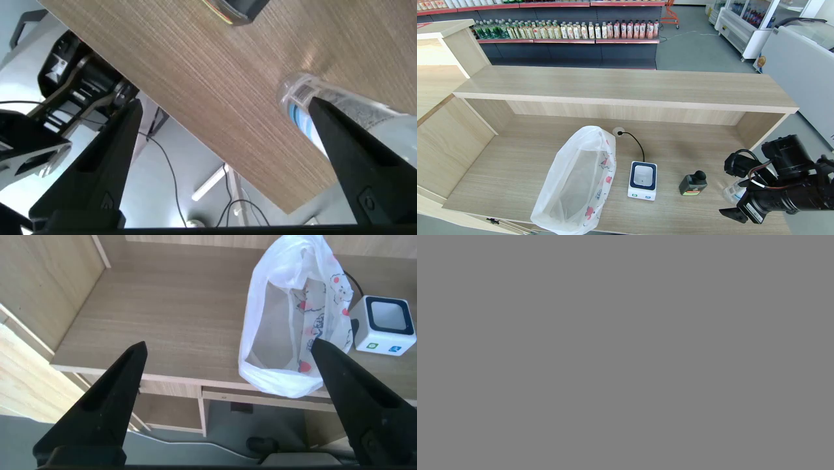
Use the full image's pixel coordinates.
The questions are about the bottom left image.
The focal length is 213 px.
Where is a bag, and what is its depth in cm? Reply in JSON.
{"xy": [286, 313], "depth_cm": 51.2}
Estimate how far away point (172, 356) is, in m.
0.446
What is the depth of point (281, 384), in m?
0.347
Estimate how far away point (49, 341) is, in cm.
43.4
